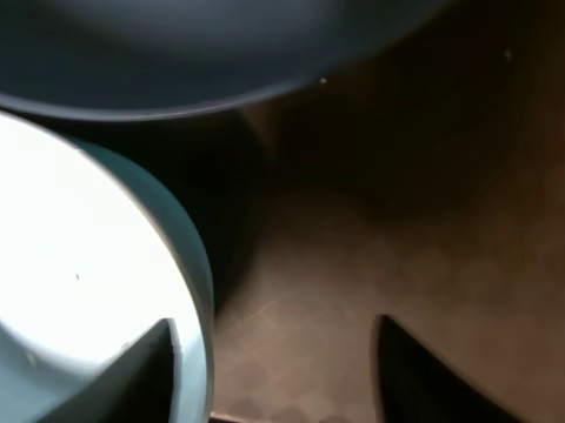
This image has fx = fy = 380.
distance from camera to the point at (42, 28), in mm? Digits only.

110

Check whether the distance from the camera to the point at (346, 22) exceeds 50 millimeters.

yes

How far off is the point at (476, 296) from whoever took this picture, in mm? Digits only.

133

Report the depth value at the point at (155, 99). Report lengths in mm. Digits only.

92

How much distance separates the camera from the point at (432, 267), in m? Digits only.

0.132

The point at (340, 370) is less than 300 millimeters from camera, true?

yes

